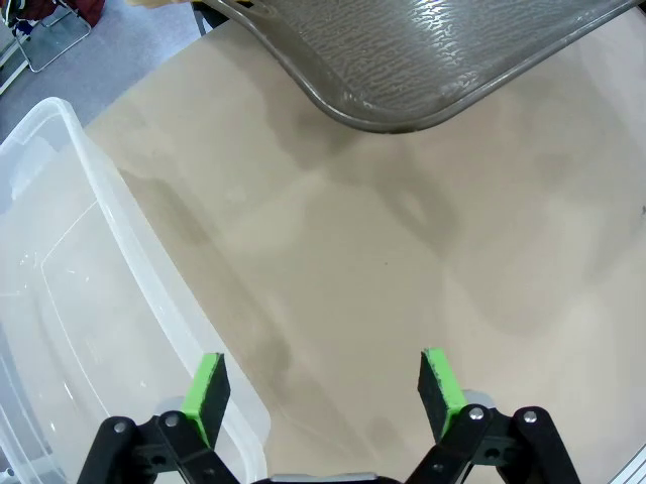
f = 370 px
Order the point at (32,164) and the point at (34,212) by distance to the camera: which is closest? Use a full sentence.
=> Measured from the camera, the closer of the point at (32,164) and the point at (34,212) is the point at (32,164).
Please report the distance between the lens and the point at (115,249). I need it in centimeters. Use a full sentence.
=> The camera's distance to the point at (115,249) comes out to 28.8 cm.
How far into the scene is the point at (572,305), counting from the camera in centimeters? Use a full sentence.
=> In camera coordinates, the point at (572,305) has a depth of 23.7 cm.
What's the depth to the point at (21,330) in centimeters? Use a full sentence.
=> The camera is separated from the point at (21,330) by 28.6 cm.
Estimate depth: the point at (341,152). I need it in centimeters. Use a full sentence.
=> The depth of the point at (341,152) is 28.0 cm.
what is distance of the point at (119,352) to the camera
I need it in centimeters. Use a full sentence.
=> The point at (119,352) has a depth from the camera of 27.0 cm.
